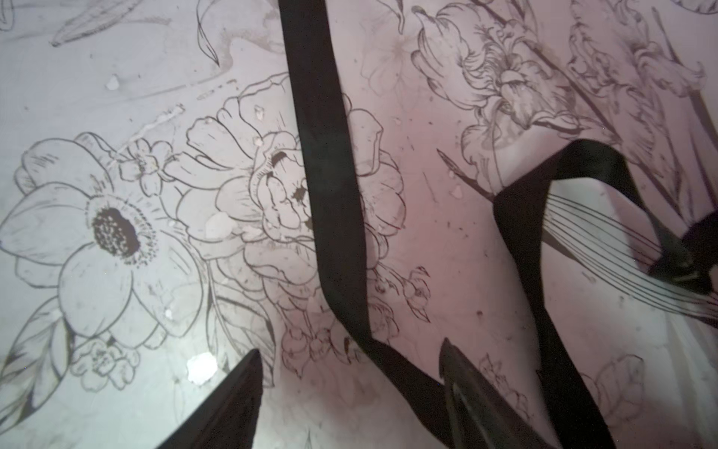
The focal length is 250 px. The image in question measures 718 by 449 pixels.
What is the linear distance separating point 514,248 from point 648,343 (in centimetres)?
9.5

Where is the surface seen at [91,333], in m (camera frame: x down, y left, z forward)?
(0.045, 0.108, 0.104)

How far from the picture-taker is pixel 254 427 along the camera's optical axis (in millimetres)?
85

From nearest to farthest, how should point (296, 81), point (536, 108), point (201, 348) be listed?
point (201, 348) < point (296, 81) < point (536, 108)

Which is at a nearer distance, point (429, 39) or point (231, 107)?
point (231, 107)

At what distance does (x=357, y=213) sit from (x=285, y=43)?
92 millimetres

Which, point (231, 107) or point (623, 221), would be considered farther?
point (623, 221)

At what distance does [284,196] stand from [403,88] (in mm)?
86

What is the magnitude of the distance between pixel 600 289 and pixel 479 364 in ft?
0.271

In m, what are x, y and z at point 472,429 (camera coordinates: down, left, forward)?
(0.059, -0.036, 0.075)

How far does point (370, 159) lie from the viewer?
5.17 inches

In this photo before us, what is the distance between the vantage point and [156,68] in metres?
0.122

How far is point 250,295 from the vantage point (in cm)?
11.5

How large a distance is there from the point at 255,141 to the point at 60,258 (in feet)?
0.305

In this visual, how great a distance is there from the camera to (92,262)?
10.7 cm

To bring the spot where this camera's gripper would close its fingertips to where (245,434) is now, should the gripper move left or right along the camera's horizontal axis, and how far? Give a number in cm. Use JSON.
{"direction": "left", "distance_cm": 3.3}

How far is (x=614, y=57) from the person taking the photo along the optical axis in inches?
6.47

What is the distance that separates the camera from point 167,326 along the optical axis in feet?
0.355

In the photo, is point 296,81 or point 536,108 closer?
point 296,81

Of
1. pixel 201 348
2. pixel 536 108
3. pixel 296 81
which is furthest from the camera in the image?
pixel 536 108

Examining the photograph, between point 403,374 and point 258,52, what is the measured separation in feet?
0.545

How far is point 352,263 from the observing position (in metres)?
0.122

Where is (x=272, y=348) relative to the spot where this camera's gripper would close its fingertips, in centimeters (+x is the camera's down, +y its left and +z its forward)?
(0.4, 3.5, 1.9)

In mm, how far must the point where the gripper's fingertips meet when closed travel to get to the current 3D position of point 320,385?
31

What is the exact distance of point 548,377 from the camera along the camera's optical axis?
0.424 feet

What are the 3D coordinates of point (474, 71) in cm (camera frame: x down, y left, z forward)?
(-8.0, -7.2, 14.7)

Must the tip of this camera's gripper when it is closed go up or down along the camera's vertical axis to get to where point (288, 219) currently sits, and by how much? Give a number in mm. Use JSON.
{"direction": "up", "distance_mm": 50}
